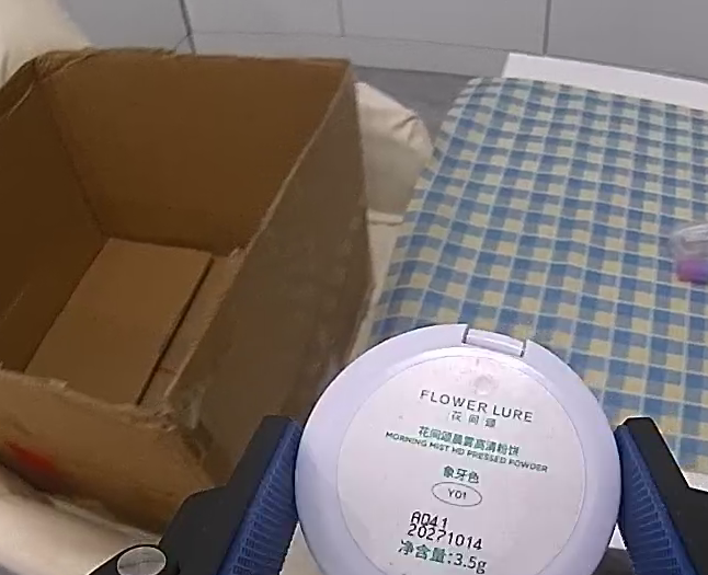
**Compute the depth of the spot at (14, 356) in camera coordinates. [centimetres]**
I'd estimate 54.8 centimetres.

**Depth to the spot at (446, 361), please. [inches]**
4.5 inches or so.

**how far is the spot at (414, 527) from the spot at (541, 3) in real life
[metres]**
Approximately 1.362 metres.

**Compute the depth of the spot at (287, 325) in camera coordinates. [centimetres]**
The spot at (287, 325) sits about 38.7 centimetres away.

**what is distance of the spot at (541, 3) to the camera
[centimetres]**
It's 126.0 centimetres away.

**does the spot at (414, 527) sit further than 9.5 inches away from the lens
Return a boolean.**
false

